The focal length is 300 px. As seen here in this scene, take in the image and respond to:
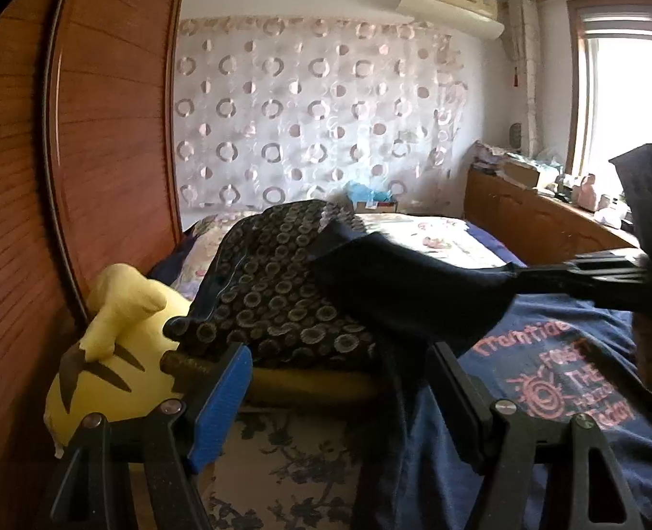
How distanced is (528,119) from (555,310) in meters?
2.15

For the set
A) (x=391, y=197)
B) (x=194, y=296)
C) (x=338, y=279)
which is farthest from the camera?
(x=391, y=197)

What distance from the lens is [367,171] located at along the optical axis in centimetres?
205.1

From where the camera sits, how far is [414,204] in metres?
2.19

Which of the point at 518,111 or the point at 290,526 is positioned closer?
the point at 290,526

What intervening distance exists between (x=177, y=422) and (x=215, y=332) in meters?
0.13

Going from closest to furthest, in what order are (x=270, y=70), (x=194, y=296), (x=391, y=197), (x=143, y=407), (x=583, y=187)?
(x=143, y=407) → (x=194, y=296) → (x=583, y=187) → (x=270, y=70) → (x=391, y=197)

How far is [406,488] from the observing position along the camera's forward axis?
14.1 cm

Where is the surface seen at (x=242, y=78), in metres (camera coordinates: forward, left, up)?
(1.651, 0.563, 1.232)

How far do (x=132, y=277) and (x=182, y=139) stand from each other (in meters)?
1.75

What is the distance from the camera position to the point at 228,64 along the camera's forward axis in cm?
158.7

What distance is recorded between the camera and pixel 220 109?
1722 mm

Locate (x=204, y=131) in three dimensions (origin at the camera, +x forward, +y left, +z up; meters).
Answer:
(1.772, 0.826, 0.909)

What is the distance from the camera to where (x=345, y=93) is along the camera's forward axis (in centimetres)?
178.7

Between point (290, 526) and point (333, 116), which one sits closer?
point (290, 526)

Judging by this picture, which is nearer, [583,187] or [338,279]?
[338,279]

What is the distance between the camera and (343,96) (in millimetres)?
1797

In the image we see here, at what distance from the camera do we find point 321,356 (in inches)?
7.38

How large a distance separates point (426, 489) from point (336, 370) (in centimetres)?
10.2

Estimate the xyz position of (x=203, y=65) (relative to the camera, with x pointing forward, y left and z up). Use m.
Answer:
(1.561, 0.830, 1.338)

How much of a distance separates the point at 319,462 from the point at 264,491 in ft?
0.14

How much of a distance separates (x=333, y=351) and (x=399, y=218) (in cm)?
139.2

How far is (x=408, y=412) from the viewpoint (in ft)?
0.57
